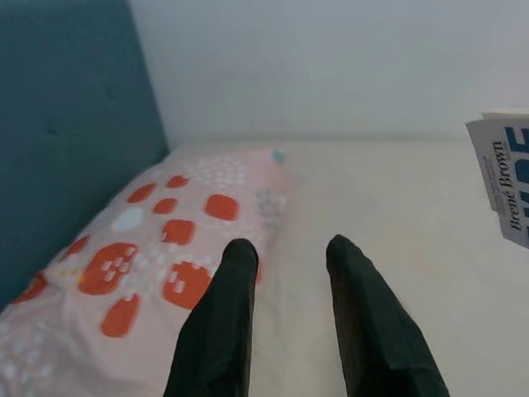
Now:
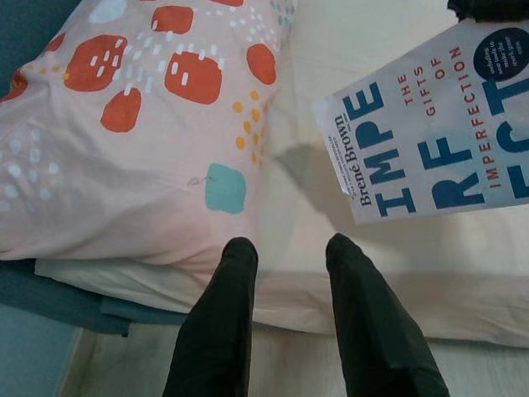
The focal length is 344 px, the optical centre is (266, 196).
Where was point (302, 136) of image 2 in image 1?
[285, 332]
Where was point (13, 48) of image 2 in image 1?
[44, 245]
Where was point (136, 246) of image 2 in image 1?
out of view
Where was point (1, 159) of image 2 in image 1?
[1, 359]
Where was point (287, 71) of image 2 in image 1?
[275, 265]
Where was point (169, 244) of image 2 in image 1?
out of view
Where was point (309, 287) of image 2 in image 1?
out of view
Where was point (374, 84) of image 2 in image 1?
moved
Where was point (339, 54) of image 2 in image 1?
[321, 251]
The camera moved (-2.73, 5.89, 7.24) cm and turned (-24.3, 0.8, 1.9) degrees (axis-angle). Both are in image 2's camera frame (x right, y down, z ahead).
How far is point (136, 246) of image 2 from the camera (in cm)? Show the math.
In image 1: out of view, so can't triangulate
Depth by eye ~ 36.1 cm
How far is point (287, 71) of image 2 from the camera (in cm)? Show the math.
In image 1: (275, 265)
Lens distortion: small
Corrected for the turn = (275, 265) rotated by (24.3, -0.8, -1.9) degrees = (270, 117)
Parallax in y = 117 - 71 = 46 px
Pixels from centre = 117 - 196 = -79 px
Depth = (focal length * move down - pixels from centre * move ahead) / parallax = (344 * 5.89 - (-79) * 7.24) / 46 = (2026.16 - (-571.96)) / 46 = 2598.12 / 46 = 56.5 cm
